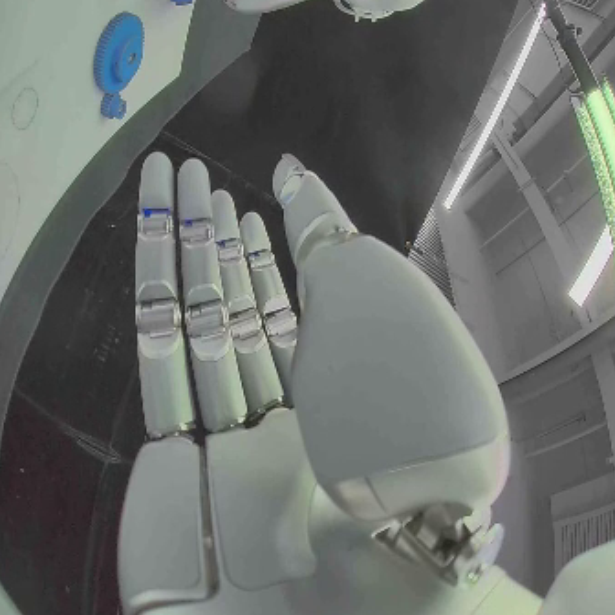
Query: Need depth of the point at column 350, row 140 from the camera. Use millimetres.
Result: The photo places the point at column 350, row 140 at a depth of 896 millimetres.
Query: In this picture, how far from the camera is the point at column 194, row 61? Use millimetres.
Result: Judging by eye, the point at column 194, row 61 is 300 millimetres from the camera.
Query: what is distance between the point at column 350, row 140 and the point at column 337, row 136
Use millimetres.
Result: The segment joining the point at column 350, row 140 and the point at column 337, row 136 has a length of 59 millimetres.
Query: Can you tell how far the point at column 337, row 136 is from the camera? Use millimetres.
Result: From the viewpoint of this photo, the point at column 337, row 136 is 878 millimetres away.
Query: i need the depth for the point at column 498, row 15
Use millimetres.
Result: The scene depth at the point at column 498, row 15 is 654 millimetres.
Query: Let me check the distance from the point at column 339, row 103 to the point at column 194, row 61. Use millimetres.
Result: The distance separating the point at column 339, row 103 and the point at column 194, row 61 is roughly 680 millimetres.
